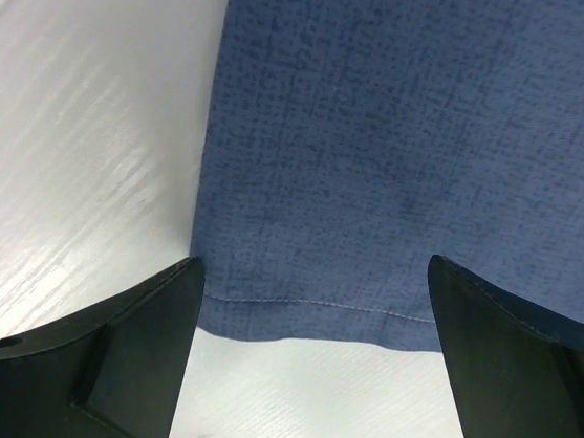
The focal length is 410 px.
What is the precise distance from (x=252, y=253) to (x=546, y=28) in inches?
4.92

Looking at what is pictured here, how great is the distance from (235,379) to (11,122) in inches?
5.51

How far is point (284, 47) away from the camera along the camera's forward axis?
120 millimetres

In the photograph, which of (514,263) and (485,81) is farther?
(514,263)

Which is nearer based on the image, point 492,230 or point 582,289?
point 492,230

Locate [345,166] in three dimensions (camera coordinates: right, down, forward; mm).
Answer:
(19, -18, 142)

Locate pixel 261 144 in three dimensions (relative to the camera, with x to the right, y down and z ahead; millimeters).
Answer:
(-10, -25, 134)

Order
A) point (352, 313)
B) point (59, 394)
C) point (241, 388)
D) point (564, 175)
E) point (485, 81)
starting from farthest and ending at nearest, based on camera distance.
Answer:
point (241, 388) → point (352, 313) → point (564, 175) → point (485, 81) → point (59, 394)

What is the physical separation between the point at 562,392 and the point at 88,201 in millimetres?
144

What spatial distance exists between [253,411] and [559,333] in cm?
17.0

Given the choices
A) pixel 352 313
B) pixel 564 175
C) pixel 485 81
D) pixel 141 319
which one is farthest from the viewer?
pixel 352 313

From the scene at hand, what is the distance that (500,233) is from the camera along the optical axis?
0.530ft

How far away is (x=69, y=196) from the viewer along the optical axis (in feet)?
0.468

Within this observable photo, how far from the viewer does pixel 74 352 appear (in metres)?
0.073

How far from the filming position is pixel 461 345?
112 mm

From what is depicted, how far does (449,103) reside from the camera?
133mm

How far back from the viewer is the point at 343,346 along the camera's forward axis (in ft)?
0.628

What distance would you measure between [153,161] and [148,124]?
13 mm

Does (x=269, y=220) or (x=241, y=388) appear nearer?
(x=269, y=220)

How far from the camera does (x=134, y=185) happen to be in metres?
0.142

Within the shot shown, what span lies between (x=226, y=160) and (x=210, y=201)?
0.017 m

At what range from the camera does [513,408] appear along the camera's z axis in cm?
8.2

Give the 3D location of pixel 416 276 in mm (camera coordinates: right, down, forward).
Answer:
(52, 24, 169)
